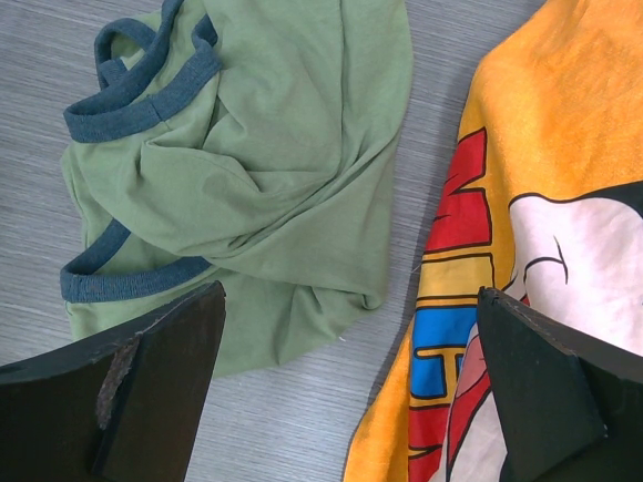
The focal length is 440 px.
Operator: Without moving the olive-green garment seen at (227, 157), would the gripper need to be moved left to get in line with it?
Robot: yep
Operator: where is the orange cartoon-print cloth seen at (574, 201) relative to the olive-green garment seen at (227, 157) in camera left/right, up/down, forward/back terms?
Robot: right: 18.2 centimetres, down: 3.1 centimetres, back: 4.8 centimetres
